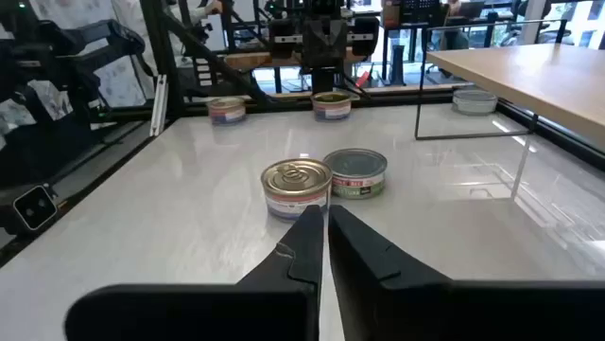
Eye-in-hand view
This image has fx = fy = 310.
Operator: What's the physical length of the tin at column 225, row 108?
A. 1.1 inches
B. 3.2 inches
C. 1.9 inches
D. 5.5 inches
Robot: B. 3.2 inches
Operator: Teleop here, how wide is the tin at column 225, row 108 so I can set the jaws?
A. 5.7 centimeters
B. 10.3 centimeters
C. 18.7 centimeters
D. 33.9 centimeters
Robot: A. 5.7 centimeters
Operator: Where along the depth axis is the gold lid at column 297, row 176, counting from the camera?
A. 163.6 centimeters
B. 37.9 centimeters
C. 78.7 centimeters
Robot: B. 37.9 centimeters
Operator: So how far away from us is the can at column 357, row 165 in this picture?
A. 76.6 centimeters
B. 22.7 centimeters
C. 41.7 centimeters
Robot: C. 41.7 centimeters
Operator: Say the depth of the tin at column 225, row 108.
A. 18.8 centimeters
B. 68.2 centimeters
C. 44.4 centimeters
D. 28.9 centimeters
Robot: B. 68.2 centimeters
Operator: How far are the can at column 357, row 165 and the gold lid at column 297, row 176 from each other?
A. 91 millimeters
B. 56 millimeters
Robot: A. 91 millimeters
